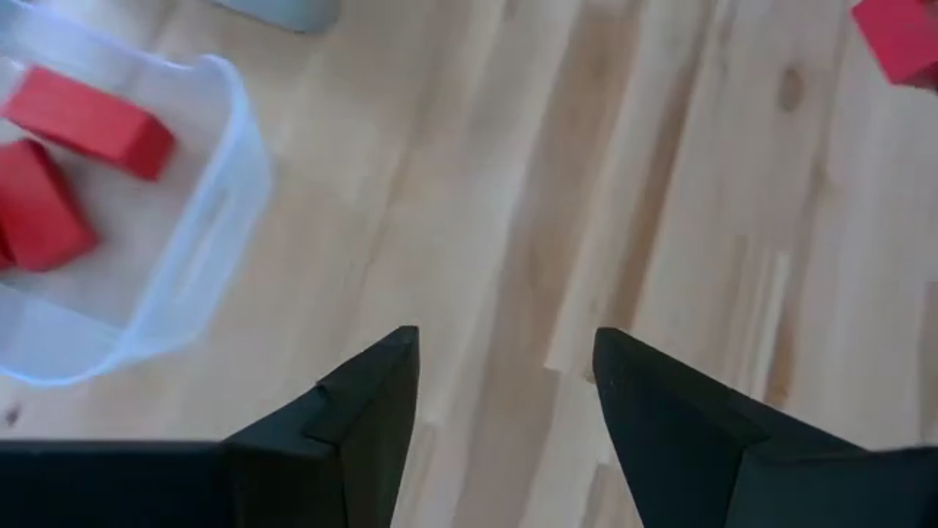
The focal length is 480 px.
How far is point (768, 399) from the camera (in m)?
0.282
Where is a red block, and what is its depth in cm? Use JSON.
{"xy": [82, 118], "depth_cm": 22.8}
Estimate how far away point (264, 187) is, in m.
0.265
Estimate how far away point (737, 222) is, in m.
0.296
